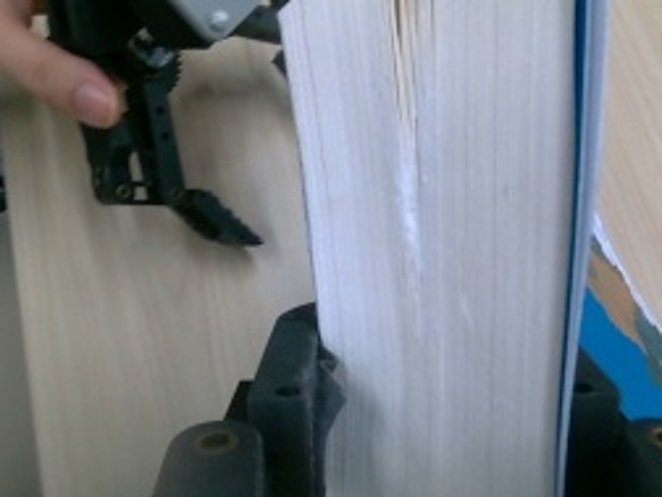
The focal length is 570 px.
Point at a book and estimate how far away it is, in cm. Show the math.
Pixel: (437, 264)
Opposite edges: (321, 321), (578, 305)
Apparent size = sqrt((578 - 321)^2 + (321 - 305)^2) = 257 px
Actual size ≈ 3.8 cm
Depth = focal length * actual size / apparent size = 570 * 3.8 / 257 = 8.4 cm
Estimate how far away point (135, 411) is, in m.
0.258
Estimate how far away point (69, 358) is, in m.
0.261
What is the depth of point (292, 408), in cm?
7.5
